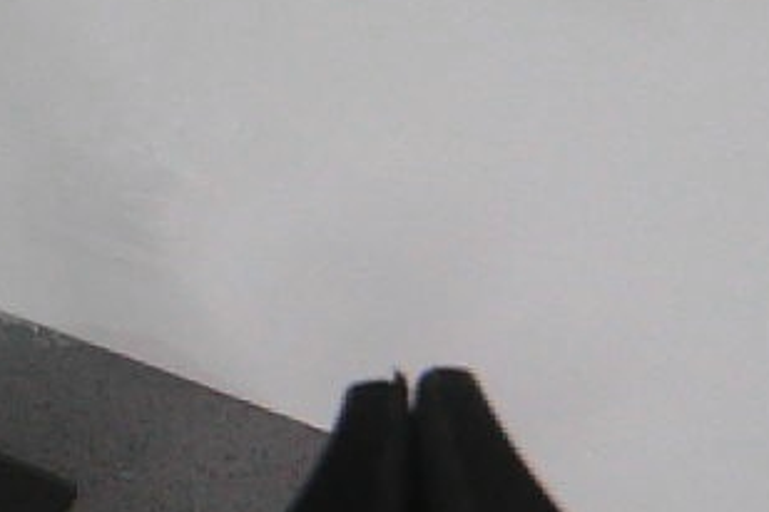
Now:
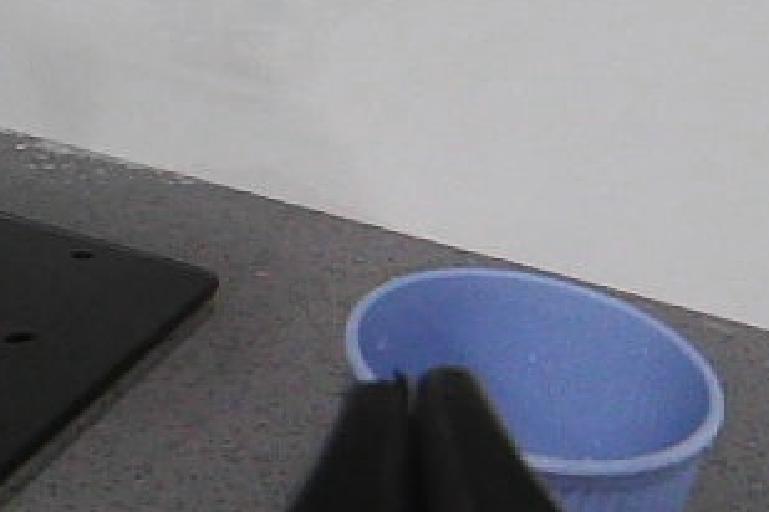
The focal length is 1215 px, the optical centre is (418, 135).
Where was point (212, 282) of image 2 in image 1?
[71, 492]
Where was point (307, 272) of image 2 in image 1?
[175, 471]
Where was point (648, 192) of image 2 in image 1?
[530, 407]
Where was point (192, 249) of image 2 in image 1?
[57, 441]
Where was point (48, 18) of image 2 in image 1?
out of view
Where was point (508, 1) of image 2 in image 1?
[405, 206]
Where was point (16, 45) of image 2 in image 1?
out of view
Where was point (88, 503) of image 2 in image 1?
out of view
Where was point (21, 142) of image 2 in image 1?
out of view
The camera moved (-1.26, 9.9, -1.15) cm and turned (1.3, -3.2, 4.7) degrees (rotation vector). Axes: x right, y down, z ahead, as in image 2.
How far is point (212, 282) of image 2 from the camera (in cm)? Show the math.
Match in image 1: (71, 492)
Lens distortion: small
With the camera's turn undone = (71, 492) rotated by (-1.3, 3.2, -4.7) degrees = (172, 541)
Disparity in y = 541 - 282 = 259 px
Pixels from centre = 541 - 135 = 406 px
Depth = (focal length × move down - pixels from centre × move ahead) / disparity = (1215 × 9.9 - 406 × (-1.15)) / 259 = (12028.5 - (-466.9)) / 259 = 12495.4 / 259 = 48.2 cm
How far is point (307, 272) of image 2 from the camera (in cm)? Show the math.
Match in image 1: (175, 471)
Lens distortion: small
With the camera's turn undone = (175, 471) rotated by (-1.3, 3.2, -4.7) degrees = (273, 514)
Disparity in y = 514 - 272 = 242 px
Pixels from centre = 514 - 135 = 379 px
Depth = (focal length × move down - pixels from centre × move ahead) / disparity = (1215 × 9.9 - 379 × (-1.15)) / 242 = (12028.5 - (-435.85)) / 242 = 12464.35 / 242 = 51.5 cm
